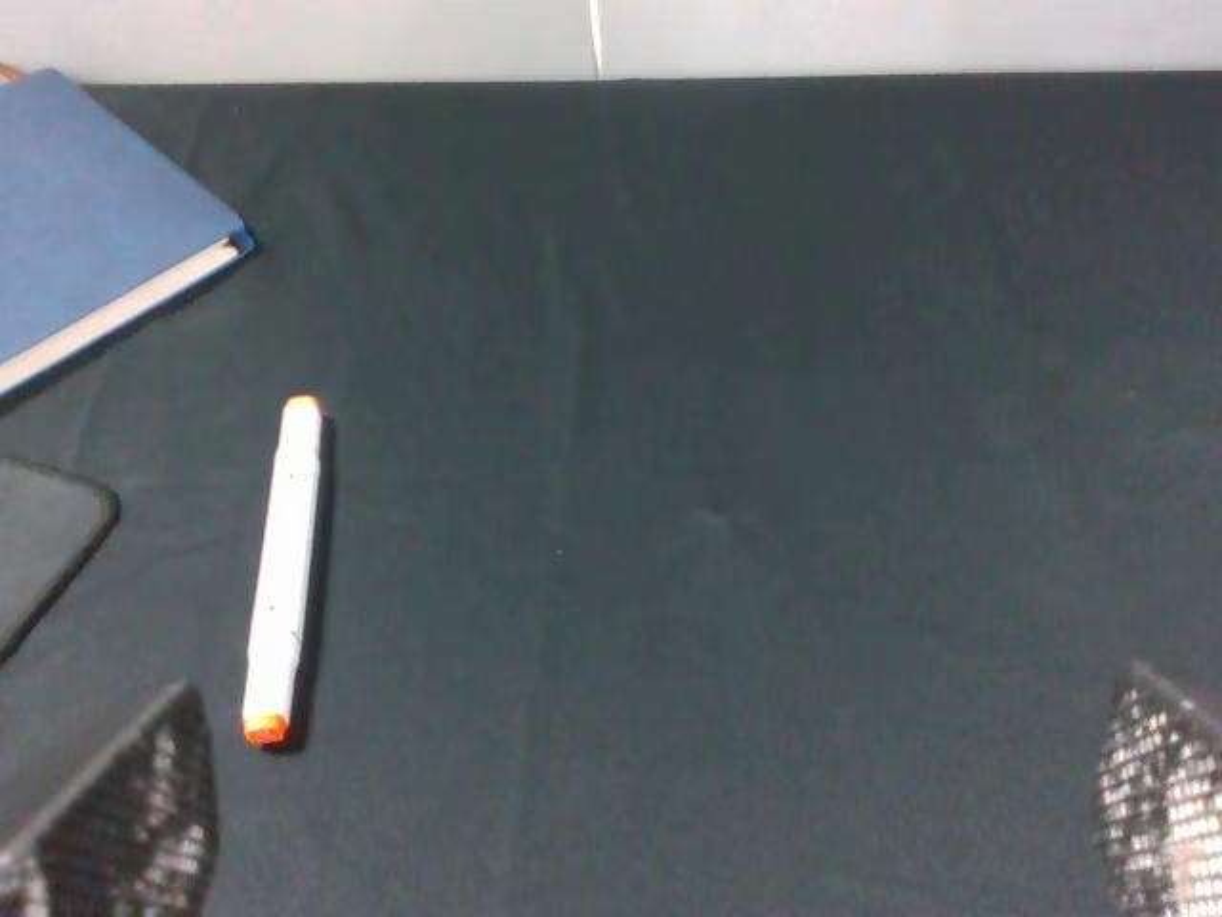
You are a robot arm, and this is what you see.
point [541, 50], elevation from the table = 2.0 cm
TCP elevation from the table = 24.3 cm
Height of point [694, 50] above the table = 1.8 cm
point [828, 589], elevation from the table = 0.0 cm
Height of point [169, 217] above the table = 2.2 cm
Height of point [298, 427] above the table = 1.8 cm
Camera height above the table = 35.4 cm
